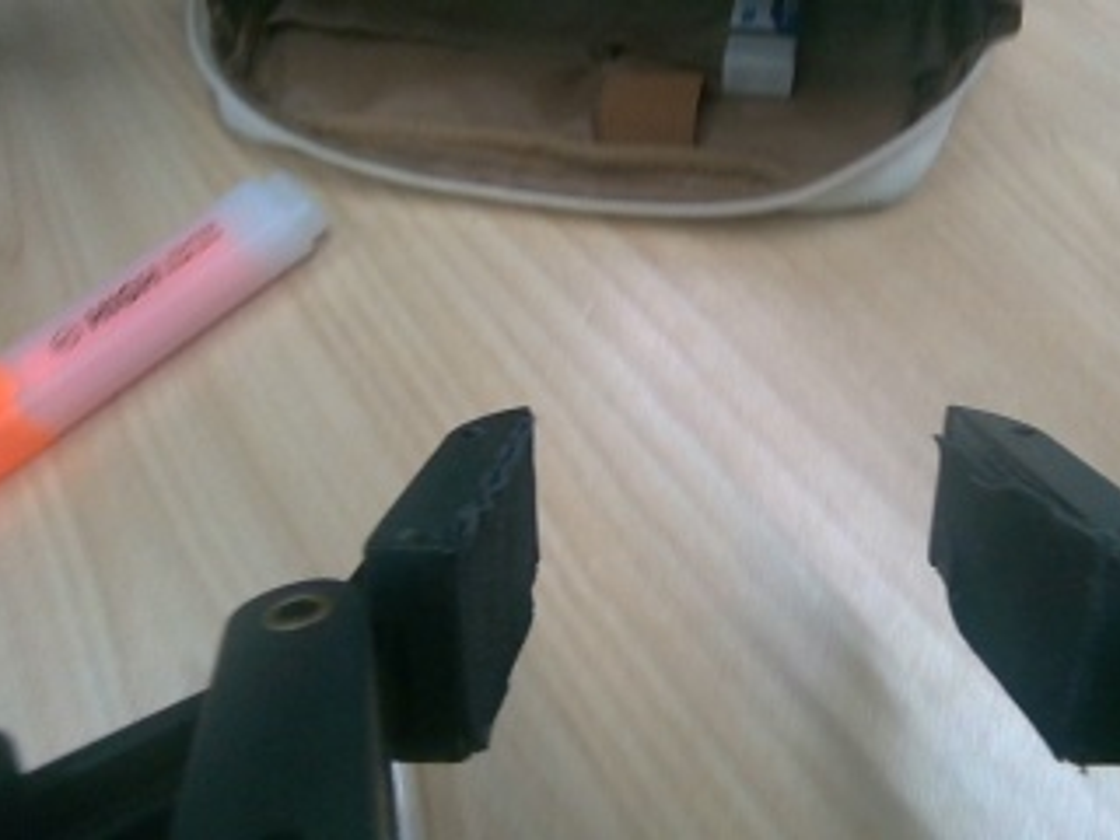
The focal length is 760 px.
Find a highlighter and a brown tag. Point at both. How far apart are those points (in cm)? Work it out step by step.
Highlighter: pixel (5, 411), depth ≈ 17.1 cm
Brown tag: pixel (649, 96), depth ≈ 18.9 cm
Offset across the image ≈ 16.5 cm
Depth offset = 18.9 − 17.1 = 1.8 cm
Total distance = √(offset across the image² + depth offset²) = √(16.5² + 1.8²) = 16.6 cm
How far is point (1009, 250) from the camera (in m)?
0.177
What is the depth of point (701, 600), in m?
0.148
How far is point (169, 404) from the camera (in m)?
0.181
